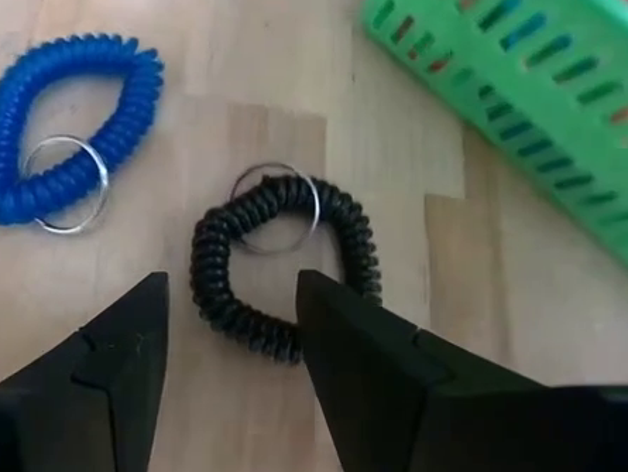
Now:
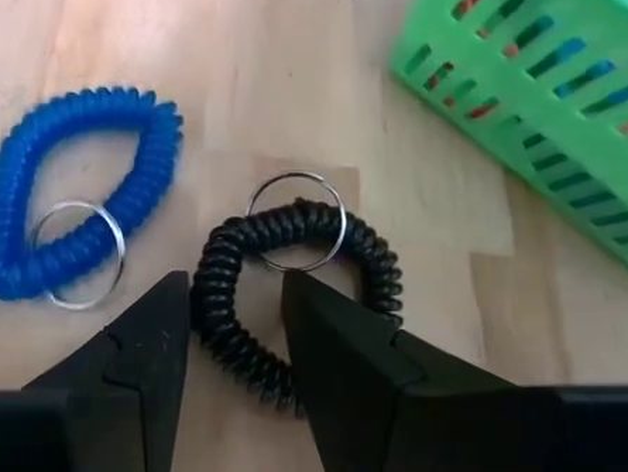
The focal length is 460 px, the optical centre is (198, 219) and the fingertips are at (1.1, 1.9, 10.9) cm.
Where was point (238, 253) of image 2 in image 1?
[226, 237]
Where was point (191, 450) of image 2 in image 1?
[185, 391]
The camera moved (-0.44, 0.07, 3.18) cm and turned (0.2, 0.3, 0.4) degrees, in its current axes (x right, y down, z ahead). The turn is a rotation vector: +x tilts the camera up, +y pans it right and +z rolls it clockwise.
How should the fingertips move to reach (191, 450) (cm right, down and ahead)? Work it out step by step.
In image 1: (185, 391)
Lens distortion: small
Without the rotation = (185, 391) rotated by (-0.2, -0.3, -0.4) degrees = (184, 393)
Disparity in y = 393 − 450 = -57 px
Pixels from centre = 393 − 219 = 174 px
Depth = (focal length × move down − pixels from centre × move ahead) ÷ disparity = (460 × 0.07 − 174 × 3.18) ÷ (-57) = (32.2 − 553.32) ÷ (-57) = -521.12 ÷ (-57) = 9.1 cm
Right of the camera = (x − centre x) × depth ÷ focal length = (191 − 198) × 9.1 ÷ 460 = -0.1 cm
Down from the camera = (y − centre y) × depth ÷ focal length = (450 − 219) × 9.1 ÷ 460 = 4.6 cm
From the fingertips = (right, down, depth) − fingertips = (-0.1, 4.6, 9.1) − (1.1, 1.9, 10.9) = (-1.2, 2.7, -1.8) cm
If I closed now, would that point be between the fingertips? no
